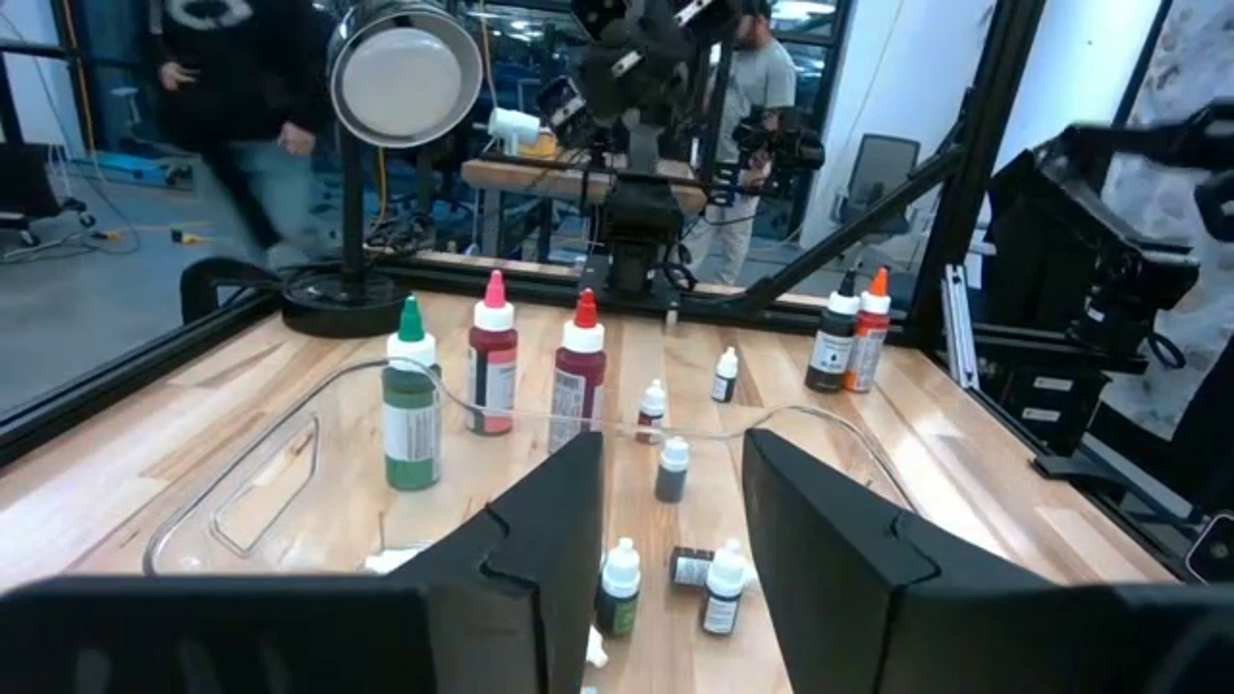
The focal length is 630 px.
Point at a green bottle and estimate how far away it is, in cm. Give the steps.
Position in the image: (409, 388)
Opposite edges: (408, 297), (414, 488)
Span in pixels = √((414 - 408)² + (488 - 297)²) = 191 px
True span ≈ 12.0 cm
Distance = focal length × true span / span in pixels = 630 × 12.0 / 191 = 39.6 cm
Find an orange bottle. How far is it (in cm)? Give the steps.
Position in the image: (876, 301)
Opposite edges: (858, 392), (884, 267)
Span in pixels = √((884 - 858)² + (392 - 267)²) = 128 px
True span ≈ 12.6 cm
Distance = focal length × true span / span in pixels = 630 × 12.6 / 128 = 62.0 cm
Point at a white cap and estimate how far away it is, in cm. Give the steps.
Position in the image: (619, 577)
Opposite edges: (620, 538), (620, 596)
Span in pixels = 596 - 538 = 58 px
True span ≈ 2.6 cm
Distance = focal length × true span / span in pixels = 630 × 2.6 / 58 = 28.2 cm
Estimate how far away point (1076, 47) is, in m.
3.092
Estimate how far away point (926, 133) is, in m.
4.304
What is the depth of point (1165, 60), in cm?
276.7
